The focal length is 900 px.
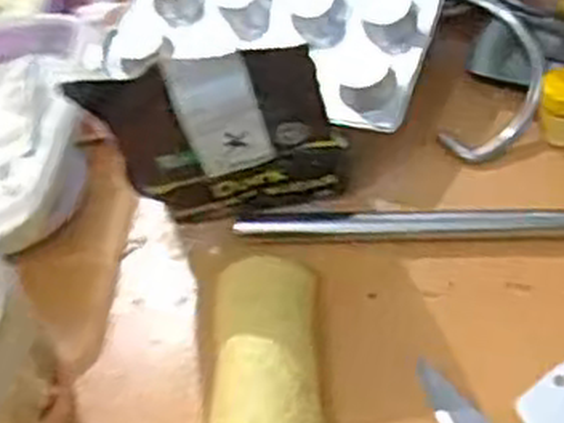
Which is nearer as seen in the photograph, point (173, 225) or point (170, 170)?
point (170, 170)

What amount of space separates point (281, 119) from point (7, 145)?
280 mm

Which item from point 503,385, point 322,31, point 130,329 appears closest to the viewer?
point 503,385

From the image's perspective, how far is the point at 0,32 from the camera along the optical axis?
0.895 m

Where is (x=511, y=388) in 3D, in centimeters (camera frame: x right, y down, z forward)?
(17.4, 13.6, 68.4)

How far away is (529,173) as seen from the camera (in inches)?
31.44

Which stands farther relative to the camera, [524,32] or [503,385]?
[524,32]

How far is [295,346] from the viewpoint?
2.243 ft

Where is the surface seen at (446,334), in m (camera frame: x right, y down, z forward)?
(0.129, 0.097, 0.713)

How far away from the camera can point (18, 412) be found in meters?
0.662

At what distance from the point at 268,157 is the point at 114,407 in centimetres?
21.5

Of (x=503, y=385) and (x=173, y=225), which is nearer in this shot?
(x=503, y=385)

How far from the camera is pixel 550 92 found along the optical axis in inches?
30.34

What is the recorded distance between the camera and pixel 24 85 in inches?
34.43

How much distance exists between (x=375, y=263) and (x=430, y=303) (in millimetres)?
62

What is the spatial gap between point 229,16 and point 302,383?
375 mm

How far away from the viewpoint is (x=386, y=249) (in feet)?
2.503

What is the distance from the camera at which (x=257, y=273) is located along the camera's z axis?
722 millimetres

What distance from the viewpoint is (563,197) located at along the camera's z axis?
79.8 cm

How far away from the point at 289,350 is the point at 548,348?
0.659 feet

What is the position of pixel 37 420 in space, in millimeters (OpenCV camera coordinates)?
(-159, 139, 681)

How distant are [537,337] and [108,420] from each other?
0.326 meters

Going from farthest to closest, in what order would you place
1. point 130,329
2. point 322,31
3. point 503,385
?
point 322,31
point 130,329
point 503,385
